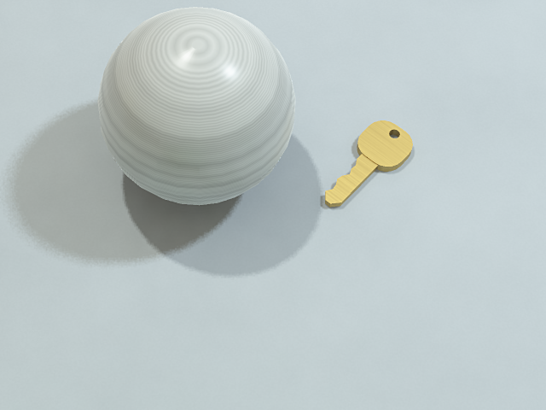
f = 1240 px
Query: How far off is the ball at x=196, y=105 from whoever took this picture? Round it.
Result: 39 cm
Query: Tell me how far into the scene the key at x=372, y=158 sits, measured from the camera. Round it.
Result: 45 cm
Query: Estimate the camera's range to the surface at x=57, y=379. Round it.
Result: 40 cm
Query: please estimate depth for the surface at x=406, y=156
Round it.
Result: 45 cm
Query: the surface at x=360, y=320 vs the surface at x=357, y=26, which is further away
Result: The surface at x=357, y=26
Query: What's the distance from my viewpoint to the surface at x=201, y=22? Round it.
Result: 40 cm
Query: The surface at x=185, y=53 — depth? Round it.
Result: 39 cm
